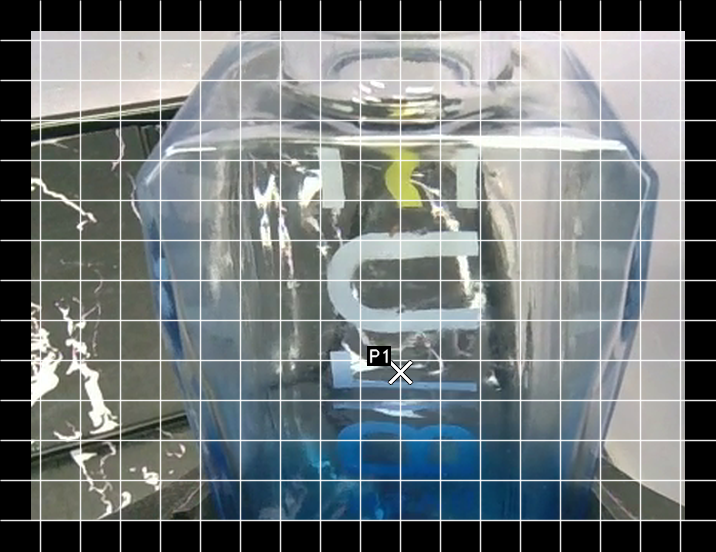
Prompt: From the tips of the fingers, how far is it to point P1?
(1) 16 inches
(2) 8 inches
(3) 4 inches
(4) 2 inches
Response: 4

